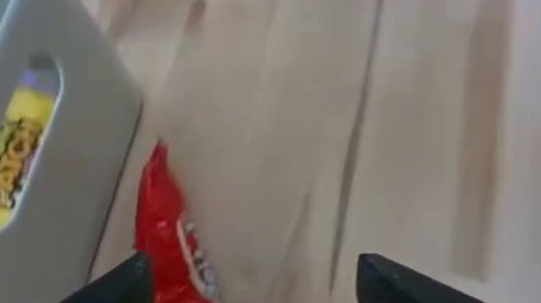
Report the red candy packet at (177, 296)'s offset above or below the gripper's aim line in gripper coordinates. 2.7 cm down
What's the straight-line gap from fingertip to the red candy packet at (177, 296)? approx. 4.7 cm
